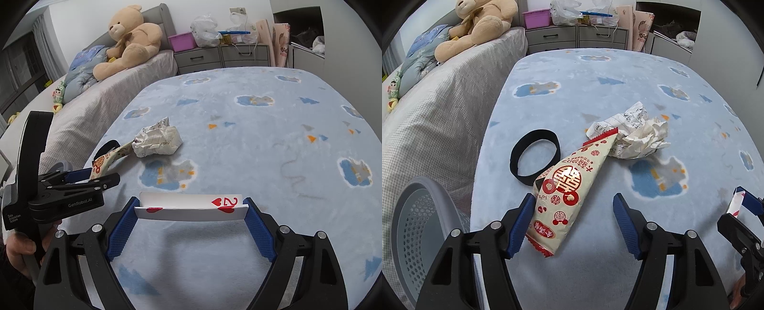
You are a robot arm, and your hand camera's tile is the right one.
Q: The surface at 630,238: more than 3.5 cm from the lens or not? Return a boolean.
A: True
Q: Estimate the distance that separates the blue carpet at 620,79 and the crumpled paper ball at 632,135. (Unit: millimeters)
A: ~194 mm
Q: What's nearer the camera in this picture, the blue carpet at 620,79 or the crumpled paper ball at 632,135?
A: The crumpled paper ball
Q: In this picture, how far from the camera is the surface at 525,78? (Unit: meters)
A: ~0.264 m
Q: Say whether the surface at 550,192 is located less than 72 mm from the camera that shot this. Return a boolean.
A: False
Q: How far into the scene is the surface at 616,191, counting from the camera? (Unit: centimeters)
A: ~13.8 cm
